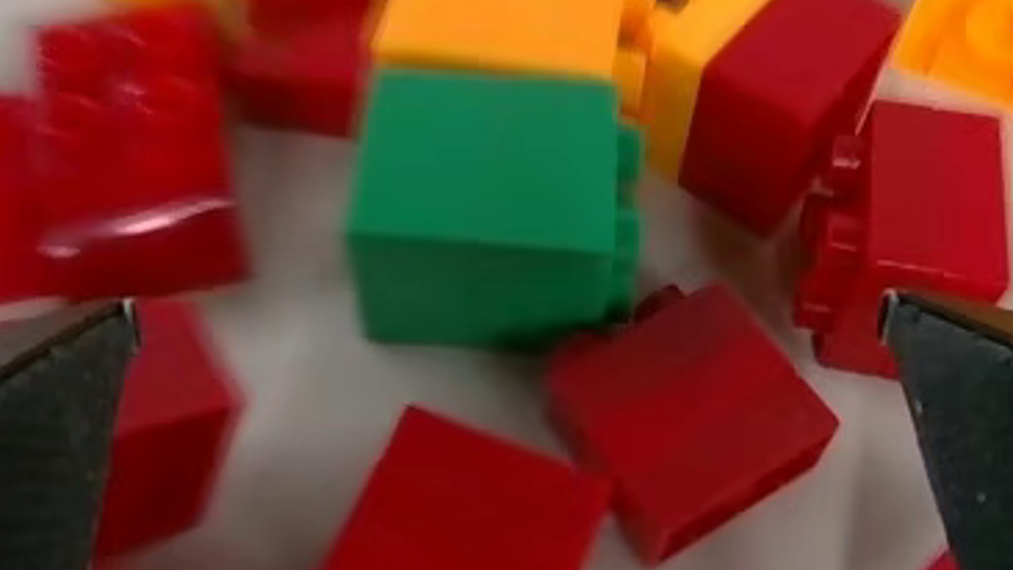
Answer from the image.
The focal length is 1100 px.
how wide would u say the green block is
I need it in meters.
I'd put it at 0.039m.
distance camera the green block
I need it in meters.
0.143m from the camera.
